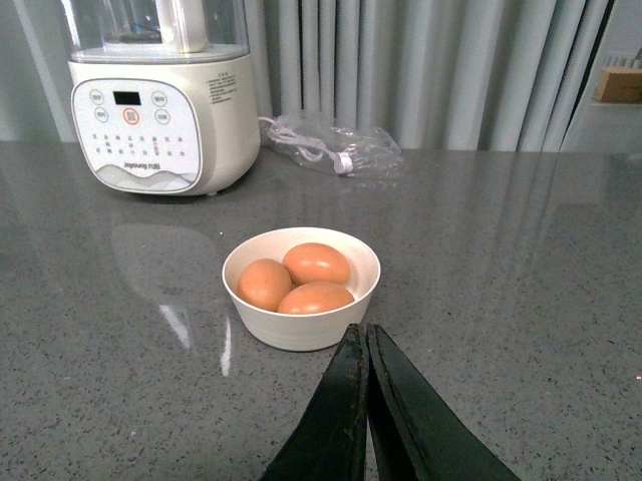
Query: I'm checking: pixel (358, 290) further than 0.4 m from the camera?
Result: no
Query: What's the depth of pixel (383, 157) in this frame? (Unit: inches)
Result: 23.0 in or so.
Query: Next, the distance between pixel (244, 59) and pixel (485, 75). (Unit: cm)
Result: I'd say 39.8 cm.
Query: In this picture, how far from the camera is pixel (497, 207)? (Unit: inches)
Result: Depth: 19.8 in.
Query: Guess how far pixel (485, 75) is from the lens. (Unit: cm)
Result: 65.1 cm, roughly.
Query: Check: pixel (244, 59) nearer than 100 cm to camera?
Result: yes
